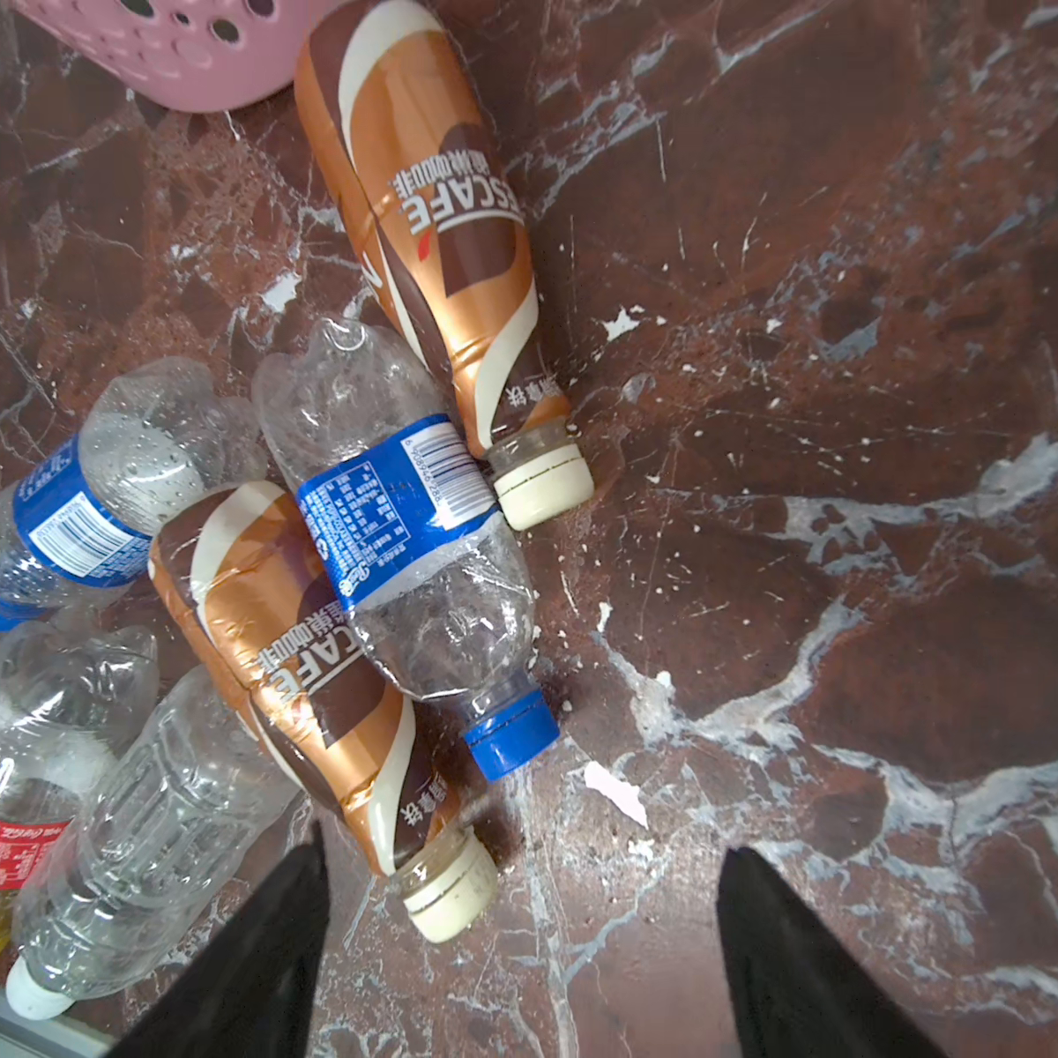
Hey, can you tell me if the dark blue label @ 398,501 is narrower than 8 centimeters?
1. Yes
2. No

1. Yes

The orange-brown bottle @ 405,152 needs to end up where the dark blue label @ 398,501 is; how far left/right, up/down and forward/back should it go by the camera's axes?
1. left 0.5 centimeters, up 9.9 centimeters, forward 1.5 centimeters
2. left 0.5 centimeters, down 9.9 centimeters, forward 1.5 centimeters

2. left 0.5 centimeters, down 9.9 centimeters, forward 1.5 centimeters

